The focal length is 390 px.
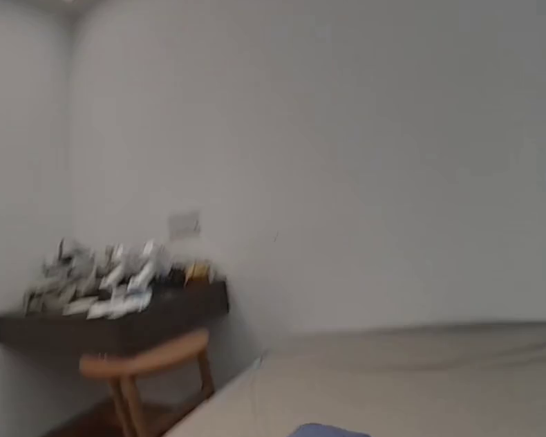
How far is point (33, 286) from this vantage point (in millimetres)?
1626

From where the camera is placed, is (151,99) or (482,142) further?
(151,99)

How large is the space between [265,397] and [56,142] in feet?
5.85

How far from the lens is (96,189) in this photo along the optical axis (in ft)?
6.45

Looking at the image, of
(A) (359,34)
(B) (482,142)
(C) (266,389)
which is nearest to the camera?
(C) (266,389)

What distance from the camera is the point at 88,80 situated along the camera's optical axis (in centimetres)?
198.2

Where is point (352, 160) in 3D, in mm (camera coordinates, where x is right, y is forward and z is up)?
(282, 1408, 217)

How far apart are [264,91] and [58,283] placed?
1186 mm

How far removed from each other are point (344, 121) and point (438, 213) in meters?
0.48

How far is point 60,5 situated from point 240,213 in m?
1.70

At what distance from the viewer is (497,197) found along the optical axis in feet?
3.90

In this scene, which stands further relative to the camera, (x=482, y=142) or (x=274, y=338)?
(x=274, y=338)

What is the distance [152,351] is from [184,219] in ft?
2.29

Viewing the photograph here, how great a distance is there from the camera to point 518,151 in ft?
3.79

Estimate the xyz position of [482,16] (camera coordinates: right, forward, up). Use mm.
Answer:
(711, 1184, 769)

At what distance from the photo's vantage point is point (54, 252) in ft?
6.03

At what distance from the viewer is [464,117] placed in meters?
1.23

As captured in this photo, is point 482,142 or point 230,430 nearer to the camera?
point 230,430

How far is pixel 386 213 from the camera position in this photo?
53.50 inches

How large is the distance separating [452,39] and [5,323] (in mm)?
2139

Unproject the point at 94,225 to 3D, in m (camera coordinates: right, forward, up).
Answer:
(-0.954, 1.987, -0.009)

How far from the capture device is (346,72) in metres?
1.41

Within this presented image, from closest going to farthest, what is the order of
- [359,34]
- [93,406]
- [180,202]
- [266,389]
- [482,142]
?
[266,389] → [482,142] → [359,34] → [180,202] → [93,406]
